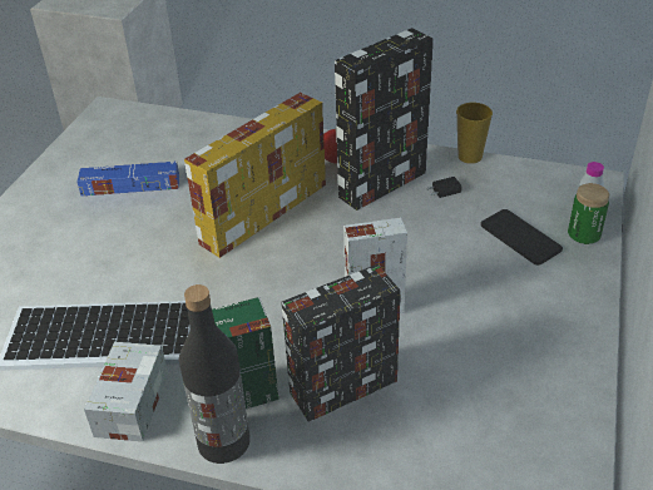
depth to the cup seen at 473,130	1.65m
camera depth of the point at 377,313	1.17m
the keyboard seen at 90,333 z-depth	1.37m
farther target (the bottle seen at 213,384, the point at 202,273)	The point at 202,273
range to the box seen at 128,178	1.65m
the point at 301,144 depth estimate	1.55m
